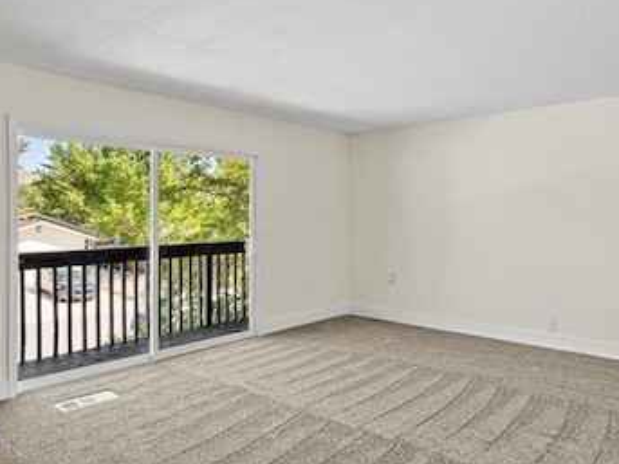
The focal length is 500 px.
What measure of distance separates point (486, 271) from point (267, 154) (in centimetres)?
262

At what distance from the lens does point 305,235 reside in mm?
5883

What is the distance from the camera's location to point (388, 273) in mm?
6136

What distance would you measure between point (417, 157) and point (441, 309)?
68.6 inches

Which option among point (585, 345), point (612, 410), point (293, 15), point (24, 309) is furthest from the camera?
point (585, 345)

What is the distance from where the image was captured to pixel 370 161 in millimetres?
6268

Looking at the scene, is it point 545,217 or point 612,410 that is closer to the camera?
point 612,410

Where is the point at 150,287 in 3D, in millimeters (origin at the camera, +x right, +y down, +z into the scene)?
(-1397, 488, 4415)

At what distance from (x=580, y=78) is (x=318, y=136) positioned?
2.91 m

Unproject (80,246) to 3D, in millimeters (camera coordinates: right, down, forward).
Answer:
(-1905, 117, 4154)

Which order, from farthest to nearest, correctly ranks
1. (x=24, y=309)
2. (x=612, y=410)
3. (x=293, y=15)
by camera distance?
(x=24, y=309), (x=612, y=410), (x=293, y=15)

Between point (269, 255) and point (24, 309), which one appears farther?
point (269, 255)

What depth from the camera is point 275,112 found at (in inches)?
200

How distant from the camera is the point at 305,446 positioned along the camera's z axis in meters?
2.78

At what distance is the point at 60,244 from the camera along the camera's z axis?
4.03 meters

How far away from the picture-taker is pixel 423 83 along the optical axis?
157 inches

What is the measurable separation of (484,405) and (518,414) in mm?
223

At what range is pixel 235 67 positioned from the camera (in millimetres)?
3529

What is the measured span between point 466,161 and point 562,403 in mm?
2759

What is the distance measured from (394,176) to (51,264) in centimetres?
381

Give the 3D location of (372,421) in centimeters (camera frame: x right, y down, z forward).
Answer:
(39, 116, 313)

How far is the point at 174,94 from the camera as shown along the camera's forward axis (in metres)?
4.33

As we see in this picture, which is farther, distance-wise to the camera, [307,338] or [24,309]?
[307,338]
